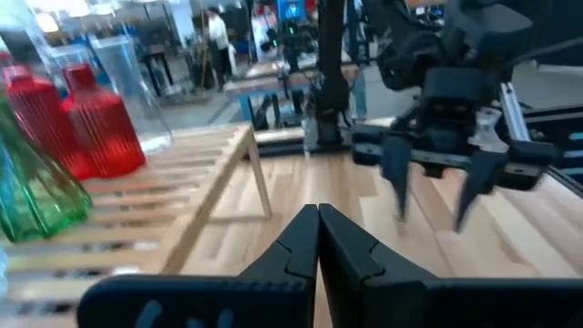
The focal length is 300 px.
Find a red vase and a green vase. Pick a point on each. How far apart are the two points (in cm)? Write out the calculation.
Red vase: pixel (94, 105), depth ≈ 30.9 cm
Green vase: pixel (46, 199), depth ≈ 24.7 cm
Difference in the image plane ≈ 9.3 cm
Depth difference = 30.9 - 24.7 = 6.2 cm
Total distance = √(difference in the image plane² + depth difference²) = √(9.3² + 6.2²) = 11.2 cm
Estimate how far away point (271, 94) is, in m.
1.730
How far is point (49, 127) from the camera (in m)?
0.314
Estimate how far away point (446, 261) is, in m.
0.368
